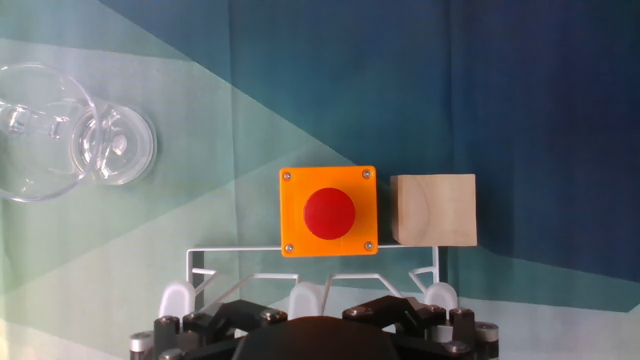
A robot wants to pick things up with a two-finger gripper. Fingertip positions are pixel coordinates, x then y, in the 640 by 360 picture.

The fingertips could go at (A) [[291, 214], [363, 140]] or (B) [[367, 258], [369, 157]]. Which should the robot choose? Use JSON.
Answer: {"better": "B", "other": "finger_hits_object"}

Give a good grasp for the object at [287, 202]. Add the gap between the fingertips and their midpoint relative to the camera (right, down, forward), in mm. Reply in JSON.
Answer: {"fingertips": [[275, 210], [379, 206]], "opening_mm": 90, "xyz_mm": [4, 28, 389]}

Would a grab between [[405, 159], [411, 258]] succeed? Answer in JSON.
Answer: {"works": true}

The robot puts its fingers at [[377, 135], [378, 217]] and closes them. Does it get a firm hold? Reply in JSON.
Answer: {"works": false, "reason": "slips"}

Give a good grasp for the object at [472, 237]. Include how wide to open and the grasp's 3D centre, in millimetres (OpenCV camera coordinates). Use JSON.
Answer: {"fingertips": [[415, 253], [448, 162]], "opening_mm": 86, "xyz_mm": [97, 29, 399]}

